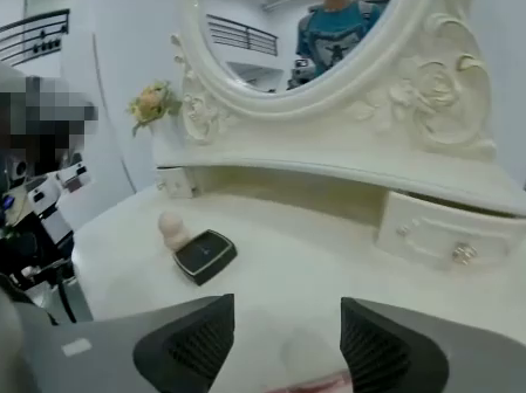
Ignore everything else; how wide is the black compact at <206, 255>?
~66 mm
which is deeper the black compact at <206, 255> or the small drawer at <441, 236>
the black compact
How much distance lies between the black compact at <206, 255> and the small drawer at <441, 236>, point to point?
~255 mm
